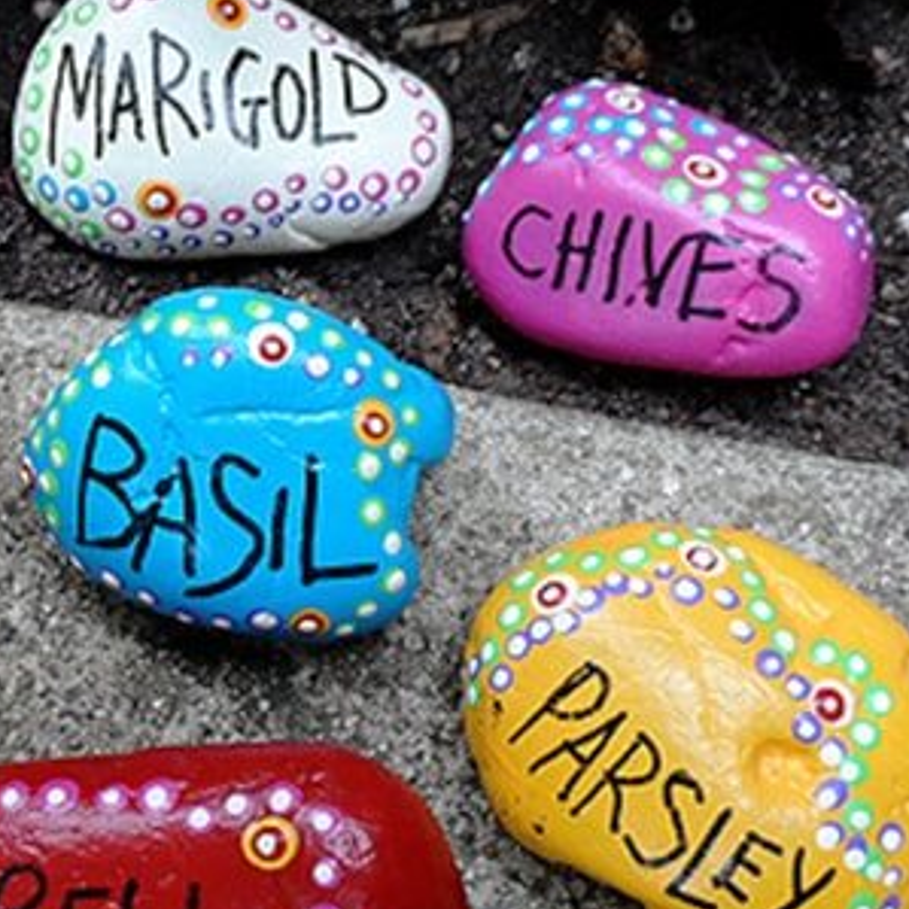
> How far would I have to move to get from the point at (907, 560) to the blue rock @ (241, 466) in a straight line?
Somewhere around 11.3 centimetres.
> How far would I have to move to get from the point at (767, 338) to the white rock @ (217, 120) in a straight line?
Somewhere around 10.3 centimetres.
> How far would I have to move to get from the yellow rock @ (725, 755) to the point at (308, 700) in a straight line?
Somewhere around 7.5 centimetres.
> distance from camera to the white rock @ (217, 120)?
I'd say 56.3 centimetres.
